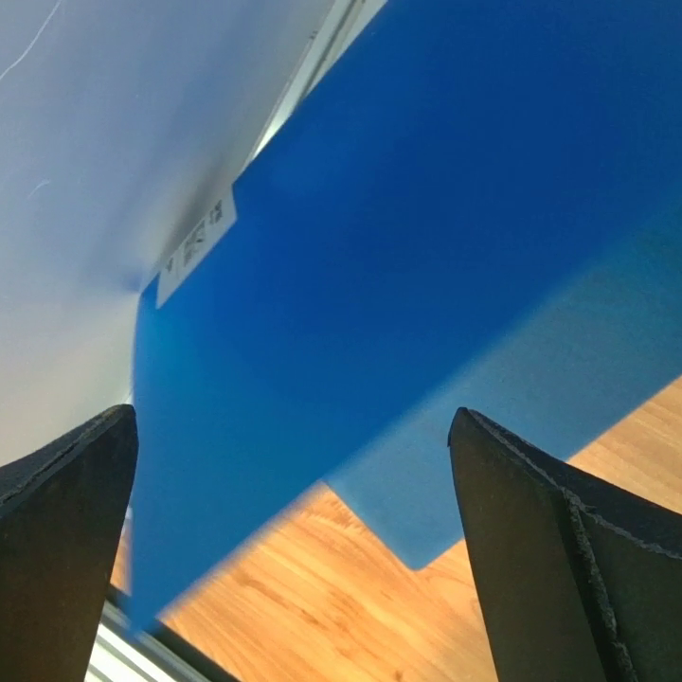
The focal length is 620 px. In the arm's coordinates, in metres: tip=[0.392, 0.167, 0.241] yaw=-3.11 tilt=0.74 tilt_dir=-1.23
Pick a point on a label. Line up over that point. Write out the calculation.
Label: pixel (218, 221)
Going straight down, the gripper lands at: (400, 314)
Offset right in the picture ~ -0.109 m
Offset up in the picture ~ 0.053 m
Picture right, in the arm's axes = (cos(yaw), sin(yaw)) = (cos(-3.11), sin(-3.11)) = (-1.000, -0.032)
Picture up, in the arm's axes = (-sin(yaw), cos(yaw)) = (0.032, -1.000)
Move = offset right * picture right + offset up * picture up = -0.109 * (-1.000, -0.032) + 0.053 * (0.032, -1.000) = (0.111, -0.050) m
New position = tip + move = (0.392, 0.167) + (0.111, -0.050) = (0.503, 0.117) m
Distance to move = sqrt(0.111**2 + (-0.050)**2) = 0.122 m
Lined up to begin with (within 0.02 m)? 0.122 >= 0.02, so no
